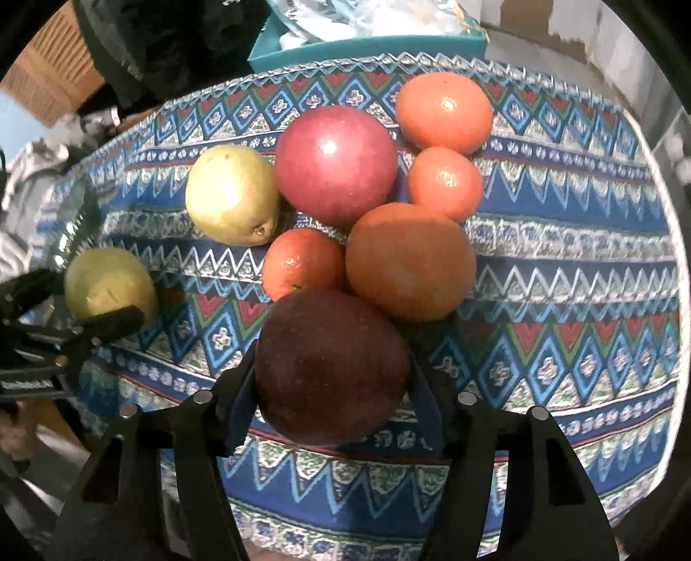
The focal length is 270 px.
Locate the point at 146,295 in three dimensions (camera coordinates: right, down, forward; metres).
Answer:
(-0.124, 0.011, 0.145)

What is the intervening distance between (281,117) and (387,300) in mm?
193

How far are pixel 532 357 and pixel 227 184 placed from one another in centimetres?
20.5

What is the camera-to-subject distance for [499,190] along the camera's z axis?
0.155 m

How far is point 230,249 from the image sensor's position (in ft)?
0.606

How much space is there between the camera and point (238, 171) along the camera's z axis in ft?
0.441

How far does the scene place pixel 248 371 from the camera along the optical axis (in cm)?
9.0

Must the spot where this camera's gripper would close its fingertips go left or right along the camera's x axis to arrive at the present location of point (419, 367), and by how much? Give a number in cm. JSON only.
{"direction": "right", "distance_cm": 3.0}

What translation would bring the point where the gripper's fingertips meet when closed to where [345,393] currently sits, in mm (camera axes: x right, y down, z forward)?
(3, 1, -47)

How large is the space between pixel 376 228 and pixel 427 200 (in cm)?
4.0

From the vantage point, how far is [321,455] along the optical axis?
0.413 feet

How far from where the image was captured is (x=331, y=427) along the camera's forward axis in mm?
82

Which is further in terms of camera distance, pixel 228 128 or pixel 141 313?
pixel 228 128

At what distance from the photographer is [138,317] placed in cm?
12.9

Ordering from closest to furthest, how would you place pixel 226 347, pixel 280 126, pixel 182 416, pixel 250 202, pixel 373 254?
pixel 182 416
pixel 373 254
pixel 250 202
pixel 226 347
pixel 280 126

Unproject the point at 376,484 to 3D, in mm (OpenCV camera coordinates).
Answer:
(23, 111, 111)

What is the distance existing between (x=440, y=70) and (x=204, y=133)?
23.5 centimetres

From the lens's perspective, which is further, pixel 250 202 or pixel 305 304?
pixel 250 202

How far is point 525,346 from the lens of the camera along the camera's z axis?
0.126 meters

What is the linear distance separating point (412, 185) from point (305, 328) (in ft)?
0.327

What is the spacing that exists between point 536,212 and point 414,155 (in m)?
0.099

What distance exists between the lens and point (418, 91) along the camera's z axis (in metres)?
0.129

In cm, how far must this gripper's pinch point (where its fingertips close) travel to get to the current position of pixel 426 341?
5.3

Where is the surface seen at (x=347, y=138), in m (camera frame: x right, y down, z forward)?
(0.006, -0.067, 0.114)

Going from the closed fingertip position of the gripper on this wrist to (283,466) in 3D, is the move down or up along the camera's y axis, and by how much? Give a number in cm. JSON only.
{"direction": "down", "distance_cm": 7.3}

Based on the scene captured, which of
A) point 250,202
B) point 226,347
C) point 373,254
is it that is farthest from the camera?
point 226,347

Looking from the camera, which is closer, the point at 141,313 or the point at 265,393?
the point at 265,393
